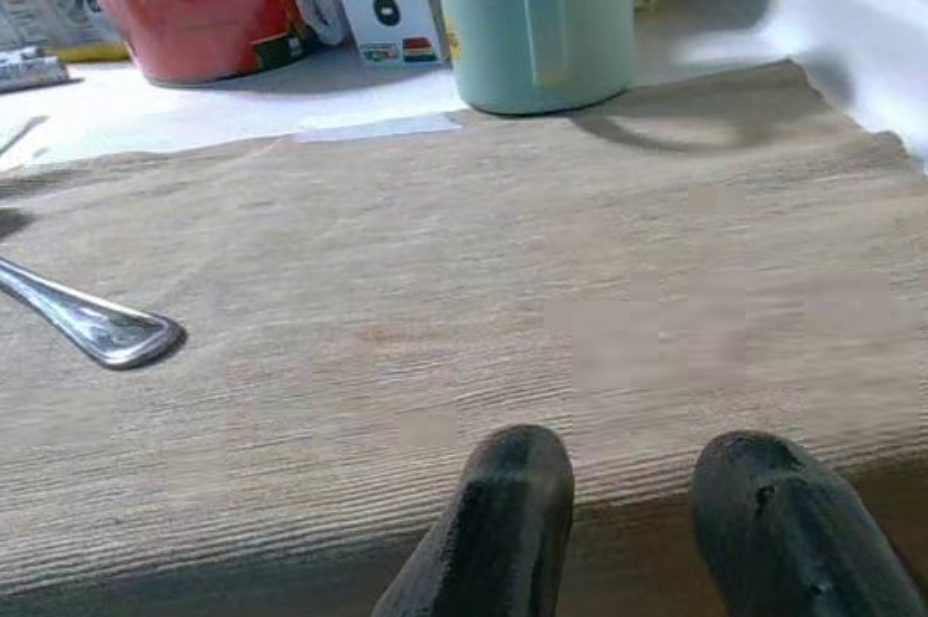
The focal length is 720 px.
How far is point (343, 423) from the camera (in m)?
0.162
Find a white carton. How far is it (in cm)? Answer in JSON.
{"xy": [394, 18], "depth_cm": 38.0}
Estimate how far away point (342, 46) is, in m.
0.439
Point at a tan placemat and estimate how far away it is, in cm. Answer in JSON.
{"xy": [667, 267], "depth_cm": 20.1}
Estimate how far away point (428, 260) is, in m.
0.218
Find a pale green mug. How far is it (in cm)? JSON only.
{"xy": [538, 47], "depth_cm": 26.8}
